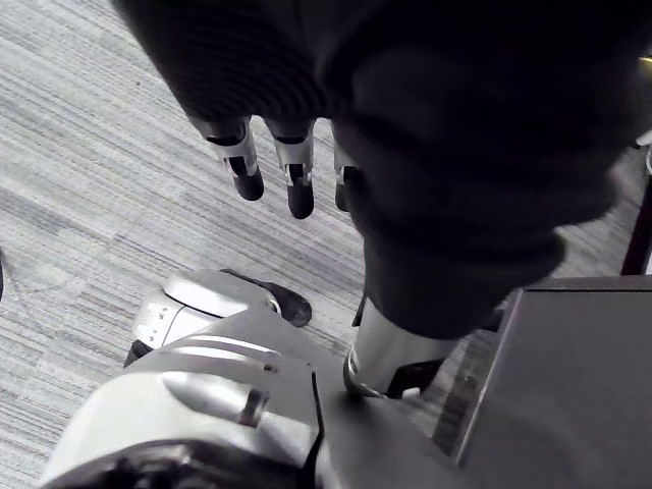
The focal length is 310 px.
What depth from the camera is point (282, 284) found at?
56.0 centimetres

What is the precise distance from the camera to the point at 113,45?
1.660 ft

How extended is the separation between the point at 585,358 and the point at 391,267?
1.121 ft

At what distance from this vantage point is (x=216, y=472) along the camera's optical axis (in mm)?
76

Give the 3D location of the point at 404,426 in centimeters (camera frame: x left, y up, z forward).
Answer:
(-2.8, -6.9, 12.8)

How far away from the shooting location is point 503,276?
0.068 metres

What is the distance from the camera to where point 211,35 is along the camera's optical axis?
63mm

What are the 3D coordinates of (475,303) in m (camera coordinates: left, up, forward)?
(-0.033, -0.011, 0.074)

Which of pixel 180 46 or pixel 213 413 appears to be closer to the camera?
pixel 180 46

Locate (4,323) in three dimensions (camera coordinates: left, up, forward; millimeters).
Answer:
(497, -97, 457)

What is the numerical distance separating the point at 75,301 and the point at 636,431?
2.283 ft

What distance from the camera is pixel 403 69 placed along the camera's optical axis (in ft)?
0.161

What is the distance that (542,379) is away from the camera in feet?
1.100

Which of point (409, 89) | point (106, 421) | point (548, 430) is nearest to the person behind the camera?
point (409, 89)

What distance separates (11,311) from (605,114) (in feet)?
2.229

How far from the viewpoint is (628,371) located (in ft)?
0.878

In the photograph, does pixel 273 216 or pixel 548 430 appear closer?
pixel 548 430

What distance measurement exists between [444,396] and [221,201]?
0.561 m

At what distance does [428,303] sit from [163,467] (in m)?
0.074

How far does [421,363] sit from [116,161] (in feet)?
1.953

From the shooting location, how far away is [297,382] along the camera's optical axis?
0.119 m

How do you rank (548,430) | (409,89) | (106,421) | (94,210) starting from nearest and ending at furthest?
1. (409,89)
2. (106,421)
3. (548,430)
4. (94,210)
